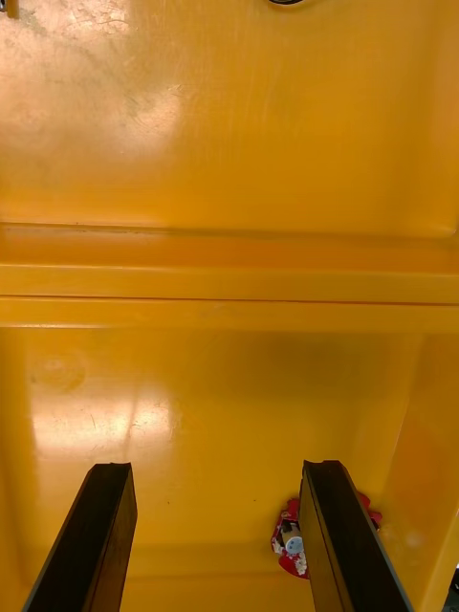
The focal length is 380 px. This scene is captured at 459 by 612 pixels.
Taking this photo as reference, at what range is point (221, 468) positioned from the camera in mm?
287

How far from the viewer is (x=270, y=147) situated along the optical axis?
21.1 cm

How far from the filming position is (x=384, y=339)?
257 millimetres

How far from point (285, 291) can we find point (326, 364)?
0.364 ft

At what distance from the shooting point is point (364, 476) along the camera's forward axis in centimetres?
30.1

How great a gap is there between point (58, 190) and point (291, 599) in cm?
37.4

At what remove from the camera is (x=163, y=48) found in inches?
7.51

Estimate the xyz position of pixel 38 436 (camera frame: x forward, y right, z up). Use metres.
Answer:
(0.265, -0.129, -0.099)

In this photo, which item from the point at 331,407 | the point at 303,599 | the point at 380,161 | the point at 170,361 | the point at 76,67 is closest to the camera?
the point at 76,67

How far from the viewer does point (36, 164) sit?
205mm

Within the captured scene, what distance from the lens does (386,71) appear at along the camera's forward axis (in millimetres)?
202

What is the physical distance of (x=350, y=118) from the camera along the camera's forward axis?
20.9cm

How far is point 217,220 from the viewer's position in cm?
22.3

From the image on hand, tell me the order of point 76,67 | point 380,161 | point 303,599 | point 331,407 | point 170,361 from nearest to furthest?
point 76,67 < point 380,161 < point 170,361 < point 331,407 < point 303,599

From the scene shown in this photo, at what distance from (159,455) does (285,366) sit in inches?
4.56

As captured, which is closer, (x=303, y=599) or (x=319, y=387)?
(x=319, y=387)

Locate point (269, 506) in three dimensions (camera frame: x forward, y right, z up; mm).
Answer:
(305, 40, -171)

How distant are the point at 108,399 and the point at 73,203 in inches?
5.19

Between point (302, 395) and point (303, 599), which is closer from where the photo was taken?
point (302, 395)

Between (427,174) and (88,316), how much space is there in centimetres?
20.8

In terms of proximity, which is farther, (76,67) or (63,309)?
(76,67)

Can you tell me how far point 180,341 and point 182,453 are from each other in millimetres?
93

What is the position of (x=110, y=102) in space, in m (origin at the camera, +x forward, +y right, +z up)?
(0.198, -0.058, 0.103)
